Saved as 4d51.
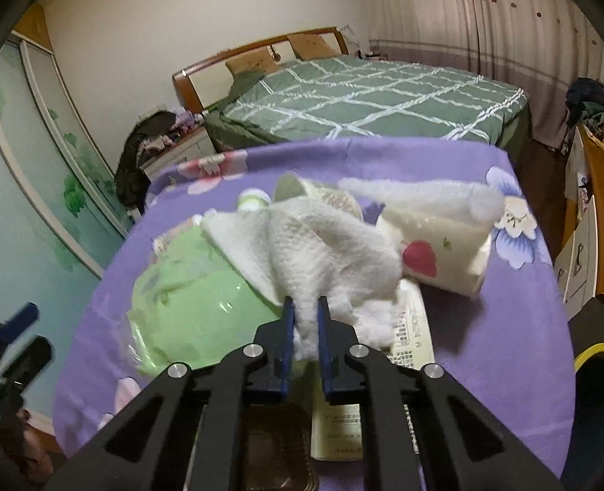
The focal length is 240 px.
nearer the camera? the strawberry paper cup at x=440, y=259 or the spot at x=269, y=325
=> The spot at x=269, y=325
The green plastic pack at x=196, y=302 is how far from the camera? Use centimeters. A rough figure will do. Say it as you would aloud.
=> Fourteen centimetres
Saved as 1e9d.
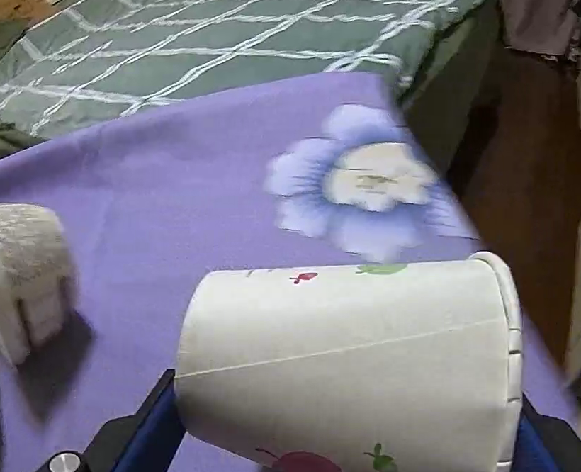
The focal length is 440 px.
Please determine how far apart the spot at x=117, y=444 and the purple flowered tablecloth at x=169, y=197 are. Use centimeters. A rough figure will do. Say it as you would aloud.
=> Twenty-three centimetres
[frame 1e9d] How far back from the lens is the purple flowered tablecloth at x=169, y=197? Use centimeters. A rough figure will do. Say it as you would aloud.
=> Twenty-nine centimetres
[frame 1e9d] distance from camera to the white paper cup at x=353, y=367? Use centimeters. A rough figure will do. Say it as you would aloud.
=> Nine centimetres
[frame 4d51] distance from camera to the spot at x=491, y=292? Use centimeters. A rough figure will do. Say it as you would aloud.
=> Sixteen centimetres
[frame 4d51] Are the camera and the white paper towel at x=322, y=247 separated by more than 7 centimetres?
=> Yes
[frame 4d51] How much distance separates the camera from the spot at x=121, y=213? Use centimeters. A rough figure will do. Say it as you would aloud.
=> One hundred forty-four centimetres
